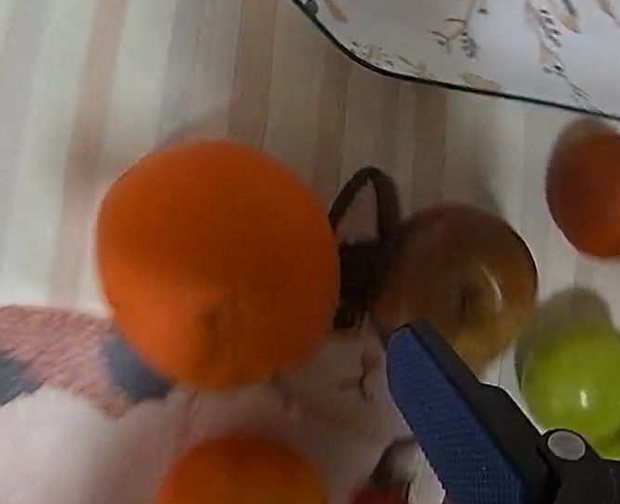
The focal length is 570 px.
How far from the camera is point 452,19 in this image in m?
0.180

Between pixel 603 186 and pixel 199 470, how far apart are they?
15.7cm

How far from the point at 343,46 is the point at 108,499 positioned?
0.538 ft

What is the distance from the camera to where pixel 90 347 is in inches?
6.42

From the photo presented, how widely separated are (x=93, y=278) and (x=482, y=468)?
12.4cm

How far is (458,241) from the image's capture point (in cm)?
16.7

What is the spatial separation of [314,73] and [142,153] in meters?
0.060

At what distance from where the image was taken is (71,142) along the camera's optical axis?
0.524ft

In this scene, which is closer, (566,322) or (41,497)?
(41,497)

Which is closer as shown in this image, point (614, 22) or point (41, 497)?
point (41, 497)

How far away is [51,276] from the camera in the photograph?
0.524 ft

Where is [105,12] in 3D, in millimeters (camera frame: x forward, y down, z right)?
(161, -77, -64)

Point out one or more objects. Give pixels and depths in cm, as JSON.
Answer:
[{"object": "cat-shaped mat", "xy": [48, 409], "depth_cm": 16.0}]

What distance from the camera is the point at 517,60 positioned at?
0.185m

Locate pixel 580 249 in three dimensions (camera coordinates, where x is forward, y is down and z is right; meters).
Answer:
(0.192, 0.003, 0.100)

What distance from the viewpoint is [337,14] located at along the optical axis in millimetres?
170

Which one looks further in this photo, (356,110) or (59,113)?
(356,110)

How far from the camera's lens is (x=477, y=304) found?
0.163m
